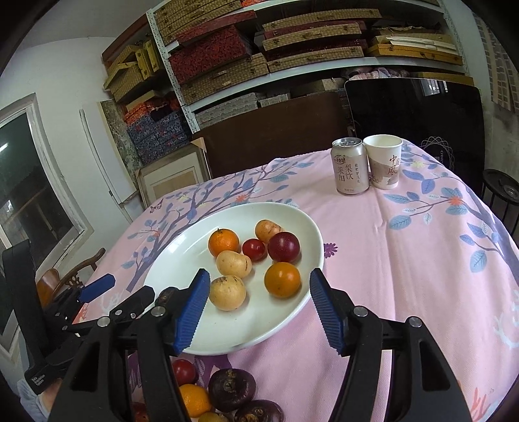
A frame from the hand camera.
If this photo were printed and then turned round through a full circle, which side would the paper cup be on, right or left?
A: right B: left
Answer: A
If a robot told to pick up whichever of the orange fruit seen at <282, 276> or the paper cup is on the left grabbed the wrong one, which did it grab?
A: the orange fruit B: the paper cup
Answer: B
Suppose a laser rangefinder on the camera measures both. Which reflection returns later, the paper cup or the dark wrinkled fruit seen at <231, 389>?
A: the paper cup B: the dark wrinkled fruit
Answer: A
